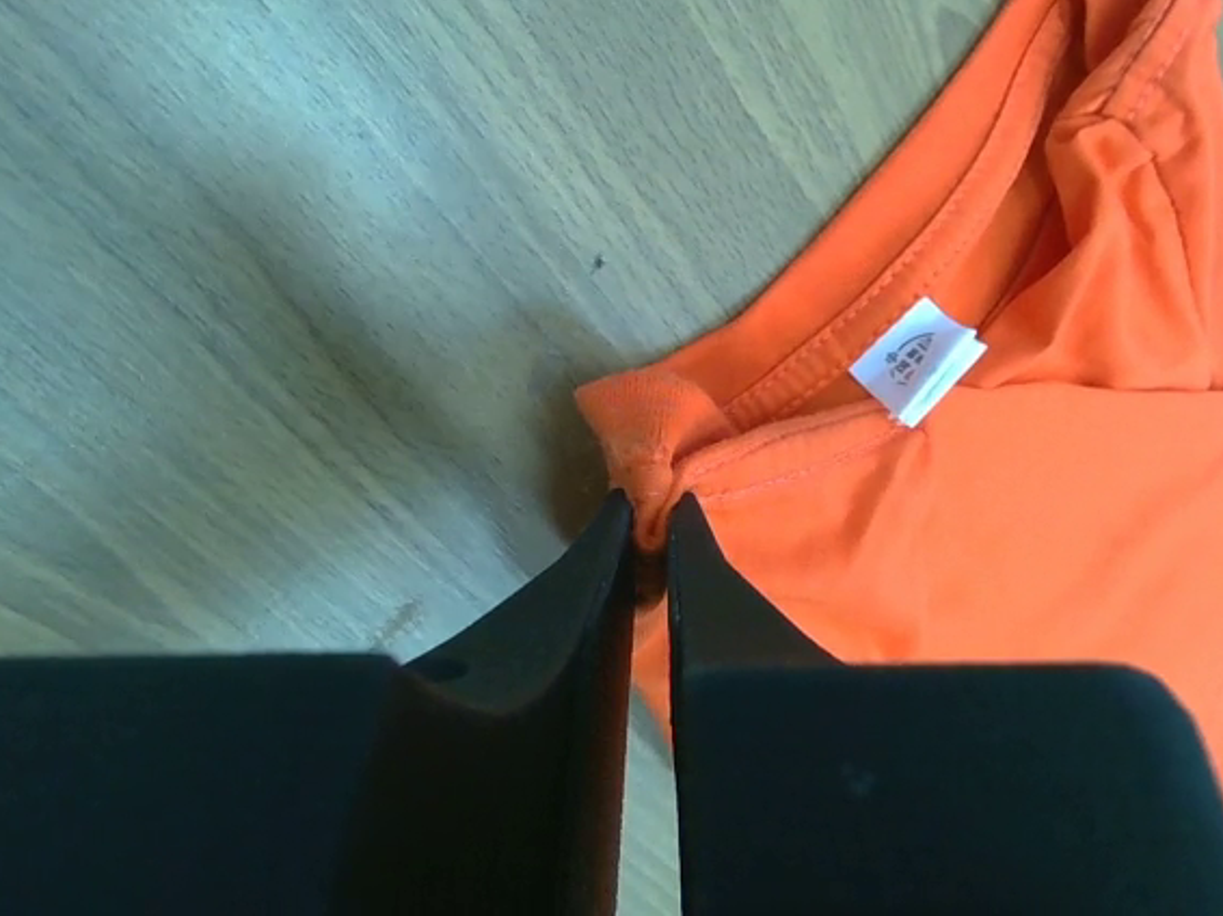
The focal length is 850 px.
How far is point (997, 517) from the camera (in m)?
0.231
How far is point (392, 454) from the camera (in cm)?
16.7
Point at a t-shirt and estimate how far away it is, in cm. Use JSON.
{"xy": [1109, 493], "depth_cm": 25.0}
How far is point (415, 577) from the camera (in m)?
0.174
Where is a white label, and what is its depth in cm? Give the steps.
Location: (923, 355)
Edge pixels: (889, 329), (947, 387)
Apparent span = √((947 - 889)² + (387 - 329)²) = 82 px
Physical span ≈ 2.0 cm
Distance from the camera = focal length · physical span / apparent span = 850 · 2.0 / 82 = 20.7 cm
